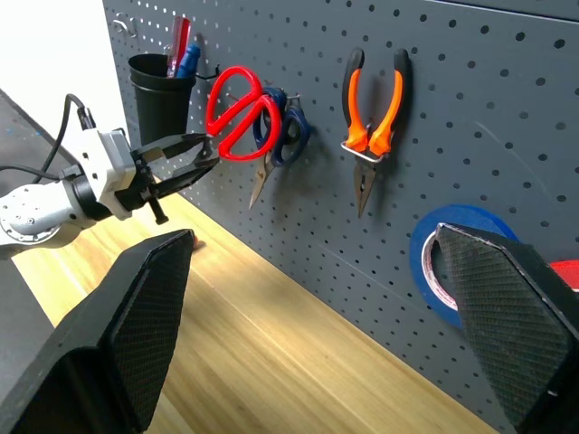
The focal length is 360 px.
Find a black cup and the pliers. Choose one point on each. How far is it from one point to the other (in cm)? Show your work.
Black cup: pixel (164, 97), depth ≈ 43.4 cm
Pliers: pixel (360, 142), depth ≈ 33.0 cm
Difference in the image plane ≈ 23.0 cm
Depth difference = 43.4 − 33.0 = 10.4 cm
Total distance = √(difference in the image plane² + depth difference²) = √(23.0² + 10.4²) = 25.2 cm
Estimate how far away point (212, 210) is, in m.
0.65
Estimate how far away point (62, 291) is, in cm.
50.6
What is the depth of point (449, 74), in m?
0.28
